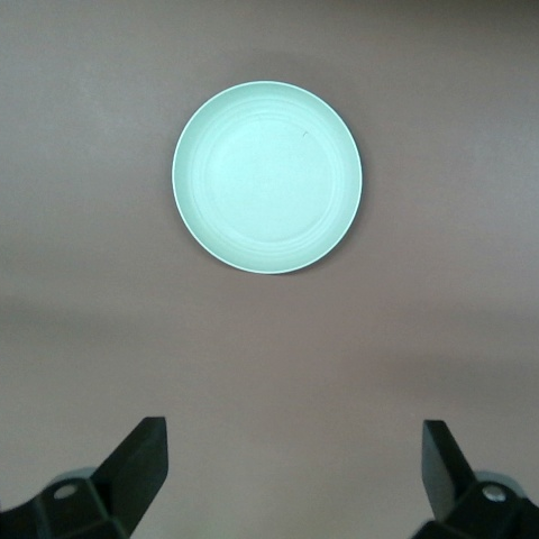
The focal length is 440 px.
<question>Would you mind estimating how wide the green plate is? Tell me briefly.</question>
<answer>The green plate: about 0.229 m.</answer>
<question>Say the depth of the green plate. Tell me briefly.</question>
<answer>0.540 m, roughly.</answer>
